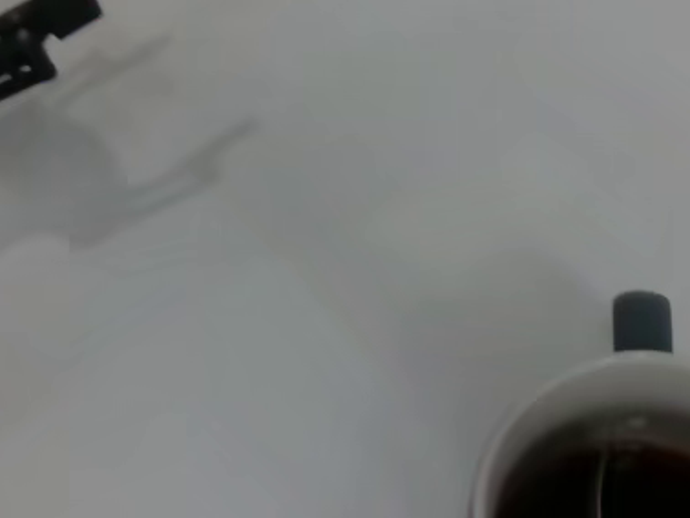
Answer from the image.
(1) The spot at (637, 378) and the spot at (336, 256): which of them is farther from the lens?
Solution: the spot at (336, 256)
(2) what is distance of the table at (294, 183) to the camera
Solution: approx. 42.5 cm
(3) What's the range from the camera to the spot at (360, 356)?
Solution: approx. 37.4 cm
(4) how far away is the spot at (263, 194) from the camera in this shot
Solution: approx. 42.4 cm
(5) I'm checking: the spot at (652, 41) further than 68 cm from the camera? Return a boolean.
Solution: false
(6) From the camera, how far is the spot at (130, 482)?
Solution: approx. 36.1 cm
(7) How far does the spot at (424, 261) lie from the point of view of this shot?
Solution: approx. 39.3 cm
